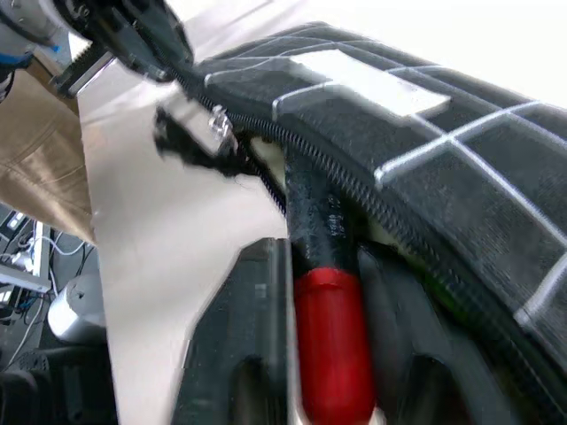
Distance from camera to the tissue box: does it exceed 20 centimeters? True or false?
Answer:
This photo doesn't show any tissue box.
the depth at the marker? Round it. Reply in plain English.
Answer:
Estimated at 7 centimeters.
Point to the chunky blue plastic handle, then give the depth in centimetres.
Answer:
I don't see the chunky blue plastic handle anywhere in the frame.
Find the depth of the point at (180, 246). Round it. Reply in plain English.
Answer:
Approximately 23 centimeters.
